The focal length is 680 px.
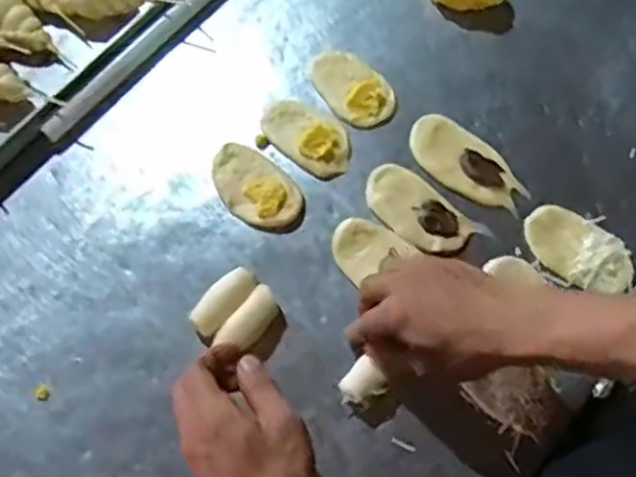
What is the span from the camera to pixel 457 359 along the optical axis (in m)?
0.452

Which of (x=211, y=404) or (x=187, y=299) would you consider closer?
(x=211, y=404)

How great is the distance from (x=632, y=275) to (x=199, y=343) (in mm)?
363

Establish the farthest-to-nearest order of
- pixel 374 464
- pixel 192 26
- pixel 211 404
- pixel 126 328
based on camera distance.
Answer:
pixel 192 26
pixel 126 328
pixel 374 464
pixel 211 404

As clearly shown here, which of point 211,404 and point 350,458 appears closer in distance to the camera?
point 211,404

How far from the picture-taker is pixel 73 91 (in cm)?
63.1

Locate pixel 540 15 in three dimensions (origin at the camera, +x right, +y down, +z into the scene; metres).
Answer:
(0.219, -0.219, 0.650)

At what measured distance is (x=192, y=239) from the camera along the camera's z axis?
605 mm

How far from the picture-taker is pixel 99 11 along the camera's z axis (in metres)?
0.664

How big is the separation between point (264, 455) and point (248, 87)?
365mm

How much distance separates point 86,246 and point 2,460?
179mm

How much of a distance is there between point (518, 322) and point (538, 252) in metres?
0.149

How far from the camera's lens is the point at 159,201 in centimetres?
62.3

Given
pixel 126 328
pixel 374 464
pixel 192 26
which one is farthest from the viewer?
pixel 192 26

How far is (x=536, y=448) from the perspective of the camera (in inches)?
20.33

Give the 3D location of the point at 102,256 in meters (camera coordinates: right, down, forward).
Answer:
(-0.187, 0.015, 0.610)

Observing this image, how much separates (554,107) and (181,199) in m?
0.352

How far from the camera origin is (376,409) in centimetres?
54.2

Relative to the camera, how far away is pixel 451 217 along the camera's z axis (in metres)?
0.582

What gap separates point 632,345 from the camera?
39.8cm

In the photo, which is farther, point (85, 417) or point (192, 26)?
point (192, 26)

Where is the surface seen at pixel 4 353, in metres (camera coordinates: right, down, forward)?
(-0.255, 0.093, 0.583)

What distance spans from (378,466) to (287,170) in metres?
0.260
